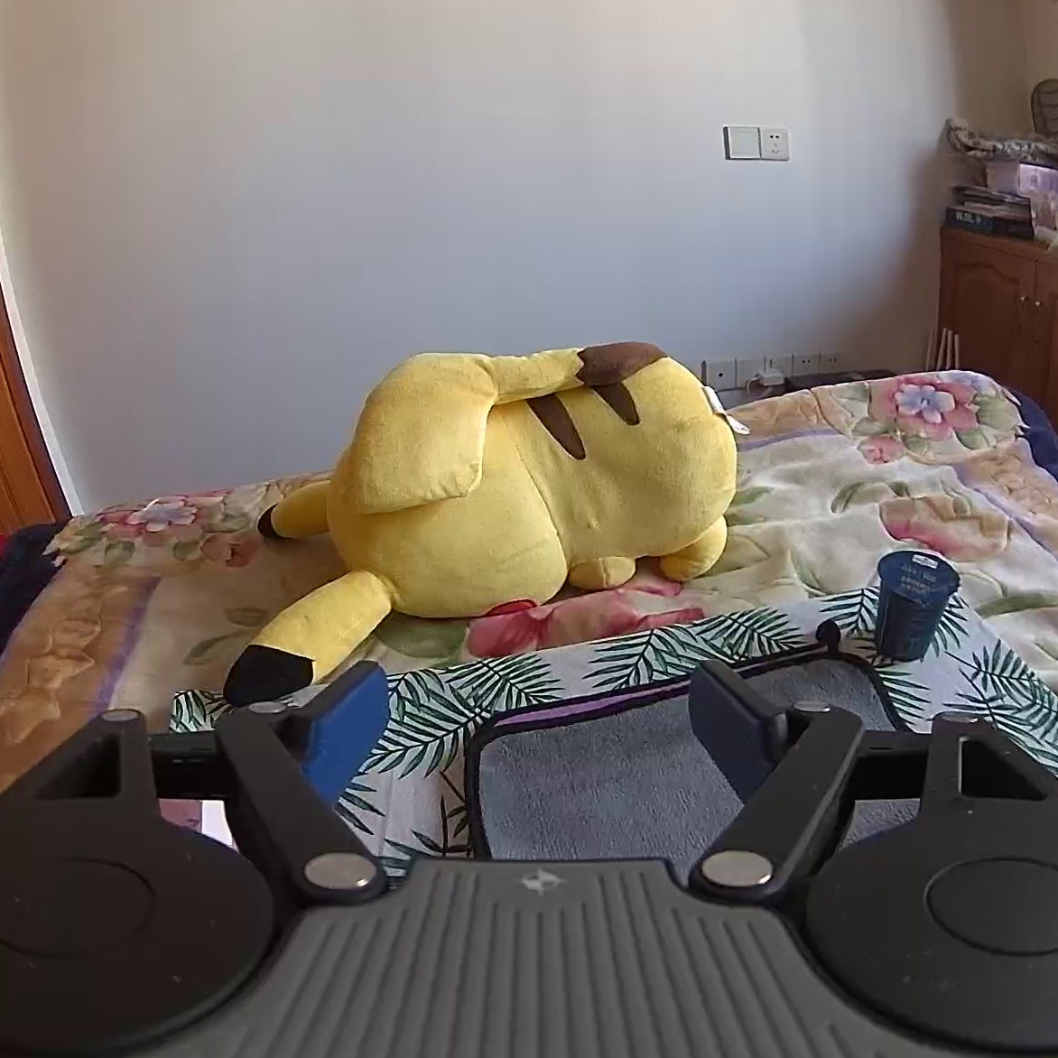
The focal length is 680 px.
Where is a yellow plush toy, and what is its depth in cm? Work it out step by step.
Location: (538, 480)
Endpoints: (423, 354), (496, 608)
Apparent size = √((496 − 423)² + (608 − 354)²) = 264 px
Actual size ≈ 22.8 cm
Distance from the camera = focal length × actual size / apparent size = 680 × 22.8 / 264 = 58.7 cm
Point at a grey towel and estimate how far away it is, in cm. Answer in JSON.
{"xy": [628, 778], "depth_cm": 38.9}
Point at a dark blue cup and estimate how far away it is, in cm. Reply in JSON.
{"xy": [913, 607], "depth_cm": 42.9}
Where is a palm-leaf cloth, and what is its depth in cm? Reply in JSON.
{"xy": [450, 705], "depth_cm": 47.2}
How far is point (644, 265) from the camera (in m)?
1.47
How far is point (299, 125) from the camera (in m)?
1.21
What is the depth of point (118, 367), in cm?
139.2
